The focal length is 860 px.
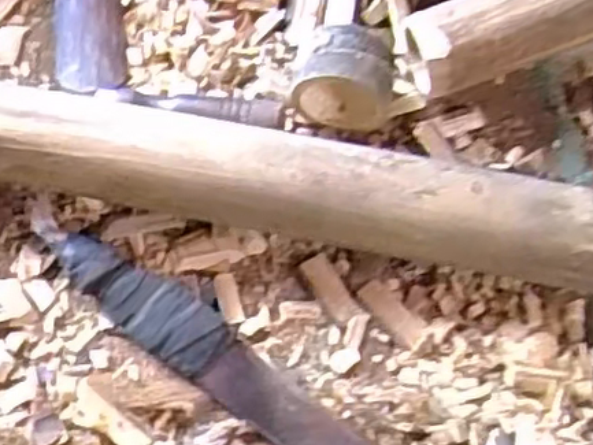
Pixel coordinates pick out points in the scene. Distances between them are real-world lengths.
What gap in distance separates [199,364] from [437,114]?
0.206m

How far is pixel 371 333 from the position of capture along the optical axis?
0.481 metres

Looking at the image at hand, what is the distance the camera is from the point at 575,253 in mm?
448

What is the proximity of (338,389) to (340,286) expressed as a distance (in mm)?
57

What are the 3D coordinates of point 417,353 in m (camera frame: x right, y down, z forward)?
(0.066, 0.072, 0.480)

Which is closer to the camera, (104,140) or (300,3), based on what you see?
(104,140)

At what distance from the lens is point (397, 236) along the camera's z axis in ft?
1.492

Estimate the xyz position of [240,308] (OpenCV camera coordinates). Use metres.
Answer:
(-0.031, 0.048, 0.479)

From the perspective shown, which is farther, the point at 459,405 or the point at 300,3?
the point at 300,3

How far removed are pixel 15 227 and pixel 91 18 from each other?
0.457 ft

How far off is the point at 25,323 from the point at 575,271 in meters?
0.295

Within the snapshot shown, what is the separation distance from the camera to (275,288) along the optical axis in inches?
19.28

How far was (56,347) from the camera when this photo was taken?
469mm

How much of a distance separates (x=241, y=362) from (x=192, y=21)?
211 mm

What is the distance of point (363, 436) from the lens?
0.463 m

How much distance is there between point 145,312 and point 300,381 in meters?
0.093

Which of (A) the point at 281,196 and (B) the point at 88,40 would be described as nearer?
(A) the point at 281,196

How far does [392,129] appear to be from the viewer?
0.521 m

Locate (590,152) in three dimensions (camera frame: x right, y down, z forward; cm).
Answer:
(17.4, -4.1, 52.7)

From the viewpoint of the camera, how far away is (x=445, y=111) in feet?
1.727

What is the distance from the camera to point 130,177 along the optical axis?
0.445 metres
